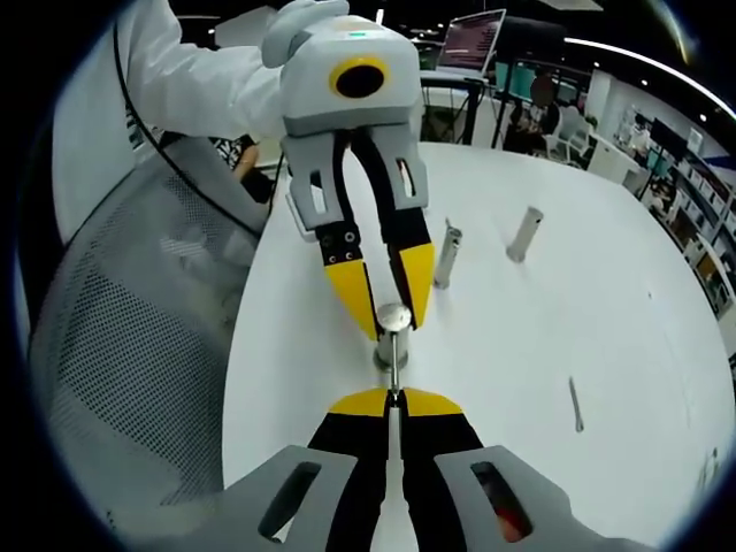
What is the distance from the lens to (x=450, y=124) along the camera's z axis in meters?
1.73

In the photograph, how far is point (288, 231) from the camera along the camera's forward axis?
281 mm

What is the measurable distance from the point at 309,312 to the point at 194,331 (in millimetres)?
122

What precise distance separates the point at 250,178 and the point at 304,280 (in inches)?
25.70

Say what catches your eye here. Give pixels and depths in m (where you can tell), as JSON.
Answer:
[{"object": "metal pin", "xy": [395, 326], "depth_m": 0.131}, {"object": "cotter pin", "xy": [395, 365]}]

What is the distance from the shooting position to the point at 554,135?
1.49 meters

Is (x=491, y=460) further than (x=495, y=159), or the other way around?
(x=495, y=159)

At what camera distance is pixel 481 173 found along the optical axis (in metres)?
0.40

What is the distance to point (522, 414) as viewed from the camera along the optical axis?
0.15 metres

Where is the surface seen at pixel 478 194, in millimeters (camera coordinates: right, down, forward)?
(151, -138, 347)

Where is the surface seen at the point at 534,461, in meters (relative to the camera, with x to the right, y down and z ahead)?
(0.116, 0.138, 0.123)

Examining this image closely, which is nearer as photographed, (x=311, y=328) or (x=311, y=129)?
(x=311, y=129)

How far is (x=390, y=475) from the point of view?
127mm

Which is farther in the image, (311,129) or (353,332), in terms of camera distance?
(353,332)

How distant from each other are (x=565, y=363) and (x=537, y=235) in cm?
19.1

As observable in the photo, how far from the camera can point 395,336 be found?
0.13m

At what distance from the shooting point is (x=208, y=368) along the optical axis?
182 millimetres

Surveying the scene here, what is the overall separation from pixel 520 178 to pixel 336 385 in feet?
1.60
